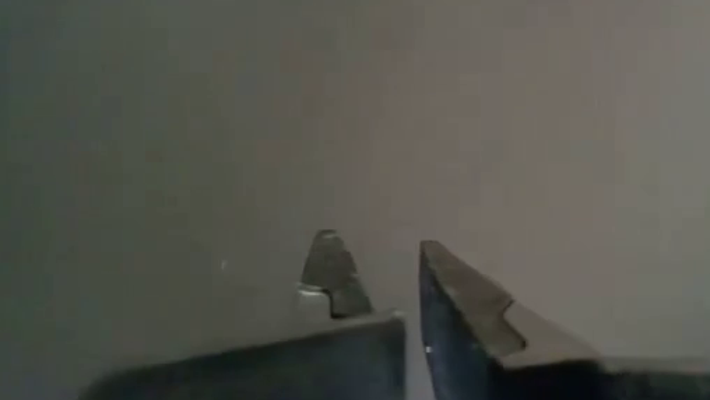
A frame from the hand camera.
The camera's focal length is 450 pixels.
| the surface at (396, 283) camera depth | 222 mm |
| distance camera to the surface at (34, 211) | 229 mm |
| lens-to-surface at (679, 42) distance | 244 mm |
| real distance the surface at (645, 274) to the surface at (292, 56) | 212 mm |
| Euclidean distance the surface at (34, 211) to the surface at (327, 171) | 146 mm |
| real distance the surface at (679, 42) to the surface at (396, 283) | 207 mm |
